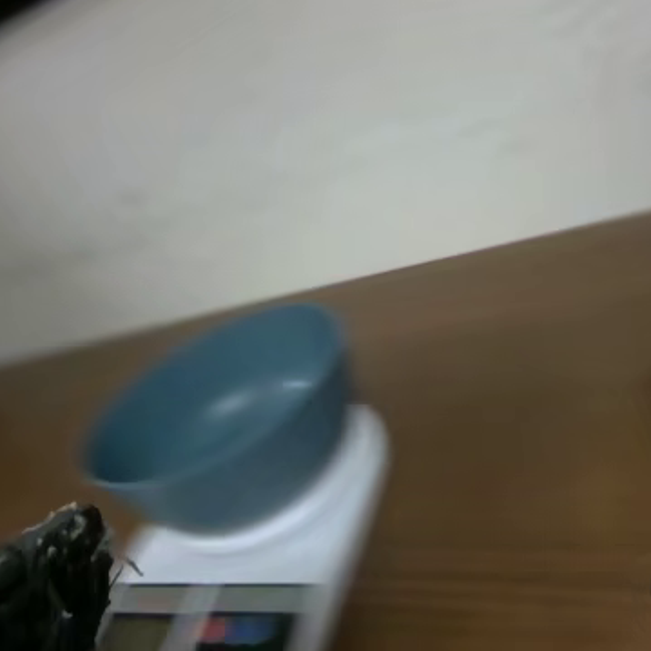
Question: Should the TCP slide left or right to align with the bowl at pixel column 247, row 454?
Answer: left

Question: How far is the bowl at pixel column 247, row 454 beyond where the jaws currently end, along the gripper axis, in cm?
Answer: 16

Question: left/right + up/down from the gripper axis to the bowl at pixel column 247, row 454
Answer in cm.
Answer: left 7, down 11

